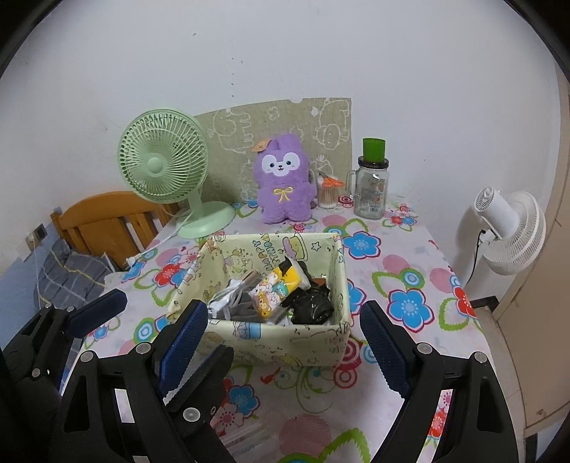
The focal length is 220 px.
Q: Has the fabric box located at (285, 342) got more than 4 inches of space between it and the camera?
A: Yes
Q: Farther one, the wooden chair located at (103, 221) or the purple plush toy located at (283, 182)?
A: wooden chair
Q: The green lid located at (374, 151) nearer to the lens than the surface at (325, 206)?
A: Yes
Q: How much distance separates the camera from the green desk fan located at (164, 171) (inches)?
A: 14.8
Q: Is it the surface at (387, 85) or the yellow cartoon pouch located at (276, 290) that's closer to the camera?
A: yellow cartoon pouch located at (276, 290)
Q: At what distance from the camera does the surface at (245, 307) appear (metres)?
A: 0.255
